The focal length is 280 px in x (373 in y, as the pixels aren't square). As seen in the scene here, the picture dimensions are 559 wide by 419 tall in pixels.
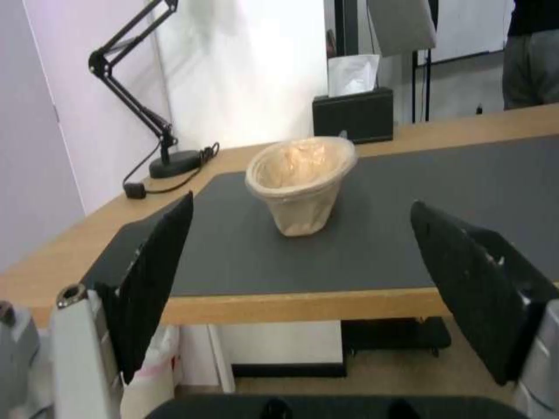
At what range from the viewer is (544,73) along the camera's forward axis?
0.978 metres

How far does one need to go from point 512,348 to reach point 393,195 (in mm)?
388

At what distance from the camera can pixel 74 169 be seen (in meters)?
1.010

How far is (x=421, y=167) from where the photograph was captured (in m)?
0.520

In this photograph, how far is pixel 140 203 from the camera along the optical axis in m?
0.607

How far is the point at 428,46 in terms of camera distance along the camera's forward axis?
1.720m

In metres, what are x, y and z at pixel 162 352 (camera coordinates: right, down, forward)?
(-0.428, 0.391, 1.036)

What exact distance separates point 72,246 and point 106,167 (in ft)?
1.946

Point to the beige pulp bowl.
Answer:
(300,181)

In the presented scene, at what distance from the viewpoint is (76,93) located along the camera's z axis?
0.935m

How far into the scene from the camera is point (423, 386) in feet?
3.725

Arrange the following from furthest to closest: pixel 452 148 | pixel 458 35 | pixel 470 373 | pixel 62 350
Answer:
pixel 458 35 > pixel 470 373 > pixel 452 148 > pixel 62 350

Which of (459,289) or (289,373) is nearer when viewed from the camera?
(459,289)

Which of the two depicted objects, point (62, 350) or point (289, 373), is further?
point (289, 373)

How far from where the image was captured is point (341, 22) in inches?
41.29

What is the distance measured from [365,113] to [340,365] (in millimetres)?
825

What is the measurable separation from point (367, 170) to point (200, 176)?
1.296 ft

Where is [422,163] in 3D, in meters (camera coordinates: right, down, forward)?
(0.272, -0.067, 0.536)
